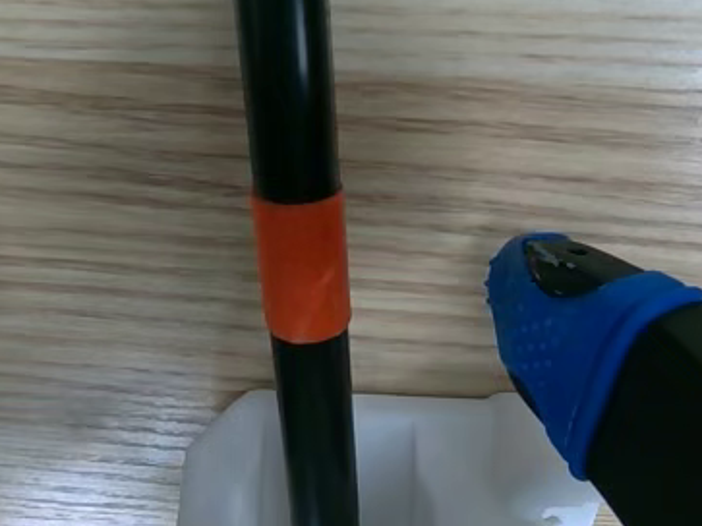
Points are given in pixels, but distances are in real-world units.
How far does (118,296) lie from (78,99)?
0.040 metres

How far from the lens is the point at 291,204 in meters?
0.100

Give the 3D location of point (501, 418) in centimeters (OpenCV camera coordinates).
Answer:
(2.9, 3.0, 15.1)

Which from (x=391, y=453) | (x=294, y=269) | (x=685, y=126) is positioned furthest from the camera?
(x=391, y=453)

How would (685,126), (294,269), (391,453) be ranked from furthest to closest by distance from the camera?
(391,453) > (685,126) > (294,269)

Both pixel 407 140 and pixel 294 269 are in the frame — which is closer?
pixel 294 269

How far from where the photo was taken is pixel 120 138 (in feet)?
0.404

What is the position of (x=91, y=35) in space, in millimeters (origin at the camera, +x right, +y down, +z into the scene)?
(-40, -35, 113)

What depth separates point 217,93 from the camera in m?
0.119

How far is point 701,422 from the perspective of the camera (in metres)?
0.081

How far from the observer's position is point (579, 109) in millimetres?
122

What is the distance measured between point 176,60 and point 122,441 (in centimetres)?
8.8

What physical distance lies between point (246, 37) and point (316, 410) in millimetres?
56

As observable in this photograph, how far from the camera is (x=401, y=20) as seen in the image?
0.114 m

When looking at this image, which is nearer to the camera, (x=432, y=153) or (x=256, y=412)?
(x=432, y=153)

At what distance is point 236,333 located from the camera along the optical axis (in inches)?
5.77

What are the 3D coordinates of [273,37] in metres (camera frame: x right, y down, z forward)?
(-0.009, -0.027, 0.090)

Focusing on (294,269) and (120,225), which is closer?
(294,269)

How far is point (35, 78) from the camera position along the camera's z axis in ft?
0.384

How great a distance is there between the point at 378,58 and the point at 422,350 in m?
0.059

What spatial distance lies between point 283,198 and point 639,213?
6.7 cm

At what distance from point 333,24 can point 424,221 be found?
0.125 feet

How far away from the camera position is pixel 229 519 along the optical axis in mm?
136
